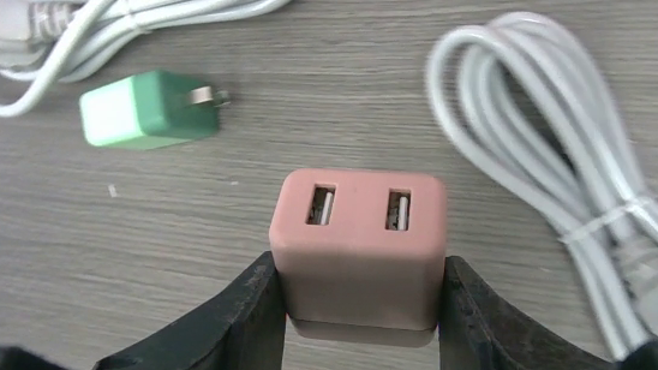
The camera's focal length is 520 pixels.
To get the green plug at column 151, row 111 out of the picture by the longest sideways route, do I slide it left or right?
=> right
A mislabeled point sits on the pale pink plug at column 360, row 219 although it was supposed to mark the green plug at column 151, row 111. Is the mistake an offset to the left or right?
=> right
